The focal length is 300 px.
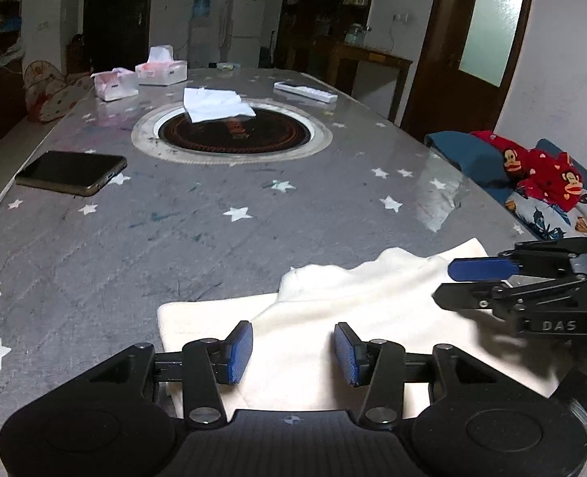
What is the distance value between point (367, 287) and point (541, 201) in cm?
140.2

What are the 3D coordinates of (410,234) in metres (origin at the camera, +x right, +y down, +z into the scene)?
(0.115, -0.005, 0.282)

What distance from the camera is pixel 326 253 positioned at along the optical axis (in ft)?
0.788

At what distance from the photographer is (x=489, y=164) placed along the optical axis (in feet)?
3.690

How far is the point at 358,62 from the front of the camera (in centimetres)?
268.2

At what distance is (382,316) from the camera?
178mm

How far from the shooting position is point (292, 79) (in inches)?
32.47

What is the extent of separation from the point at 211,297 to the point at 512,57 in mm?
2169

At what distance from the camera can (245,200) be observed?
283mm

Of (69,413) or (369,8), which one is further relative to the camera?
(369,8)

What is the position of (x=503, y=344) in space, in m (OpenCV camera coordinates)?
(0.151, 0.073, 0.168)

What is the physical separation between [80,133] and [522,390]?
573mm

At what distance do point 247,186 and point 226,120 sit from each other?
22.4 centimetres

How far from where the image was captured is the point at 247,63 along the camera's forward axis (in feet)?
12.856

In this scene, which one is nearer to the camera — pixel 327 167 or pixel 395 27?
pixel 327 167

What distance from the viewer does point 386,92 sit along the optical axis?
2472 millimetres

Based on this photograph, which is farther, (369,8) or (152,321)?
(369,8)
